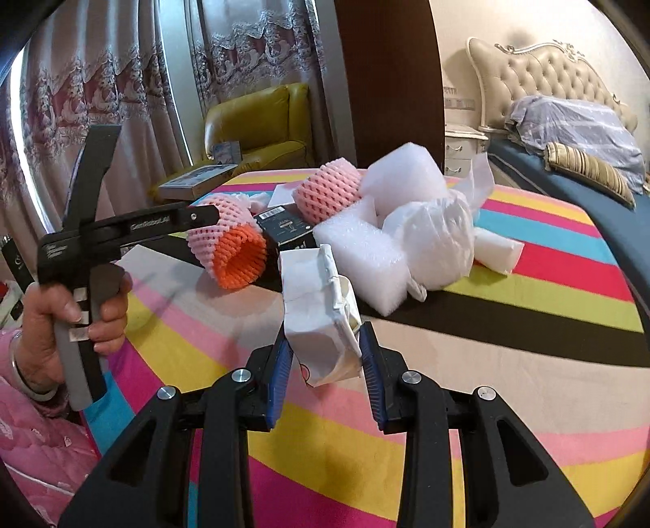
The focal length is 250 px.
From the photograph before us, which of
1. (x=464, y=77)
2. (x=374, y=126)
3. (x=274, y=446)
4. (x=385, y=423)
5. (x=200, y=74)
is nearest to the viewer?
(x=385, y=423)

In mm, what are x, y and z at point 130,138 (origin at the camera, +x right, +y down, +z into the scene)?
(-1300, -854, 1098)

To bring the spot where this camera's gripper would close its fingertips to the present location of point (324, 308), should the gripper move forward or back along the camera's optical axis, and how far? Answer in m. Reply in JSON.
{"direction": "back", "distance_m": 0.031}

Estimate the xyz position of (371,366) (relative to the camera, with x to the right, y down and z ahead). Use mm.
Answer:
(16, 37, 88)

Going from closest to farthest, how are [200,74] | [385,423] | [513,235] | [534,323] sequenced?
[385,423] < [534,323] < [513,235] < [200,74]

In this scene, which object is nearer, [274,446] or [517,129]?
[274,446]

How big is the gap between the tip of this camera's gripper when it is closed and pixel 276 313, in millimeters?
93

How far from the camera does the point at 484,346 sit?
0.149 meters

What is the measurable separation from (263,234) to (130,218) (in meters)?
0.135

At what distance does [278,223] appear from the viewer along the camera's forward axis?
9.74 inches

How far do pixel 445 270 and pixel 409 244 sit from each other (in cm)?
3.3

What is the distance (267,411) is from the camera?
0.066m

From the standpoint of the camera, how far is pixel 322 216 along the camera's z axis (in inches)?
9.63

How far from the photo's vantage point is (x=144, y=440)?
0.044 meters

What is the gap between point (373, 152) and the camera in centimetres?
68.8

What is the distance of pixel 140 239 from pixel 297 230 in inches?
5.42

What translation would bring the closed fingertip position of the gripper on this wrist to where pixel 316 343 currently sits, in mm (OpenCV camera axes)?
(-5, -7, -33)

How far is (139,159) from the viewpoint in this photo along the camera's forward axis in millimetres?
1211

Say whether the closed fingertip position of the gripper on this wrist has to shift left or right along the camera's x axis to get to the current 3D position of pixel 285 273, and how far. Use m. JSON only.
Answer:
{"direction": "left", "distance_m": 0.020}

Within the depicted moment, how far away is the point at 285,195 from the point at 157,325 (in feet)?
0.750

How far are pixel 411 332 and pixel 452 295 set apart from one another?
2.13 inches

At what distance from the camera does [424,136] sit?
615 millimetres

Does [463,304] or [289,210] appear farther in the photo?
[289,210]

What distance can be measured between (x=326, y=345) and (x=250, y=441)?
9.7cm

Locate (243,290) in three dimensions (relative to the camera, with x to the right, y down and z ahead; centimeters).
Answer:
(-8.4, 2.2, 24.2)

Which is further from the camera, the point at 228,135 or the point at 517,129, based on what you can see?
the point at 228,135

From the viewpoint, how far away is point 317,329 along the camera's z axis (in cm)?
9.4
